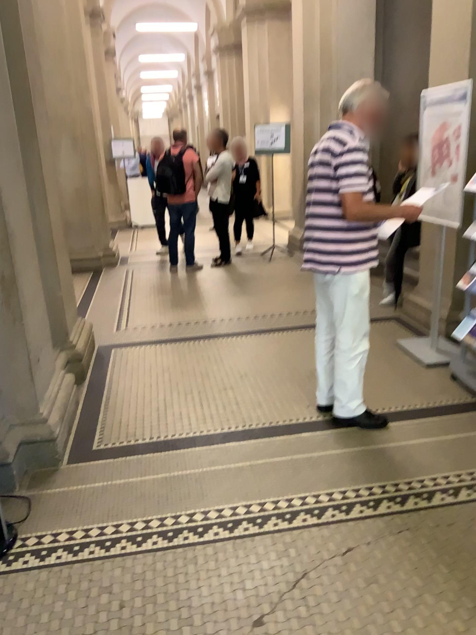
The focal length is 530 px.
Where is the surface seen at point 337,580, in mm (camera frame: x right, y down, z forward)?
(353, 952, 1896)

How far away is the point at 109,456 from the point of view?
109 inches

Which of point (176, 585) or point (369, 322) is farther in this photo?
point (369, 322)

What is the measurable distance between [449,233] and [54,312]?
2.67 m

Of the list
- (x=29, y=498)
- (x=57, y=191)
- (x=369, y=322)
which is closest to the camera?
(x=29, y=498)

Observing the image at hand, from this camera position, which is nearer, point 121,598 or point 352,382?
point 121,598

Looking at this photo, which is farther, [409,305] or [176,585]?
[409,305]

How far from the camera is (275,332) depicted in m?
4.45

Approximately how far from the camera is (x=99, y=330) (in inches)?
184

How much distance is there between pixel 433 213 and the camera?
3629 millimetres

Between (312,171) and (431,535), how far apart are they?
1.73 m

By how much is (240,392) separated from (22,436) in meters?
1.35

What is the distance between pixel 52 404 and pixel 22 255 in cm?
81

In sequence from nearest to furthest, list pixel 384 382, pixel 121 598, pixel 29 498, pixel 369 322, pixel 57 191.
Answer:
pixel 121 598 < pixel 29 498 < pixel 384 382 < pixel 57 191 < pixel 369 322

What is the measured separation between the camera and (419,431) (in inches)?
112

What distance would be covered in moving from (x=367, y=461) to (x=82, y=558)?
138 centimetres

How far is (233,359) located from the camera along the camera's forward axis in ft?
12.9

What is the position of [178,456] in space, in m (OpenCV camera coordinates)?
(-0.31, 0.73, 2.73)

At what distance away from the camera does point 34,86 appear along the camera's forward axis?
3.39 m

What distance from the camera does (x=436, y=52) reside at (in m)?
3.79

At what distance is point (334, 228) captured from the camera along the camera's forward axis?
2.61 meters

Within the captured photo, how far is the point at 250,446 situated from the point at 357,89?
192 centimetres

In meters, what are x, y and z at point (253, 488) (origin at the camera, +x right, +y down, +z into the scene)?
(0.06, 0.80, 2.43)
